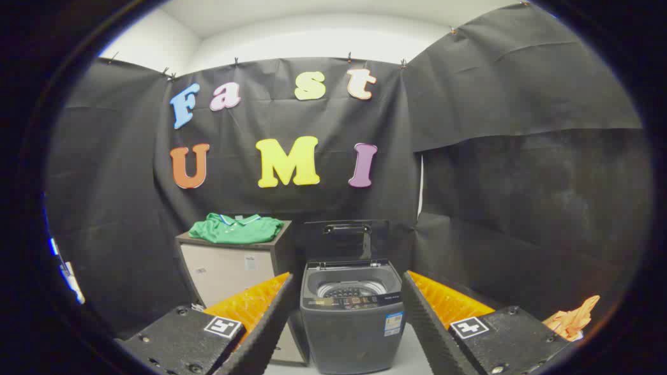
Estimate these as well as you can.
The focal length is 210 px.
Question: How much is the distance from the green shirt @ (235, 227) to the cabinet @ (228, 270)?
A) 18 centimetres
B) 50 centimetres
C) 84 centimetres
D) 30 centimetres
Answer: A

Question: From where this photo was taken, how far away is the cabinet @ (228, 270)?
A) 56 centimetres
B) 33 centimetres
Answer: A

Question: Depth reading at point (415, 244)?
A) 112 centimetres
B) 60 centimetres
C) 32 centimetres
Answer: A

Question: Could you tell me how far apart the washing machine @ (352, 331) and point (371, 113) really are?
A) 357 centimetres
B) 592 centimetres
C) 216 centimetres
D) 130 centimetres
Answer: D

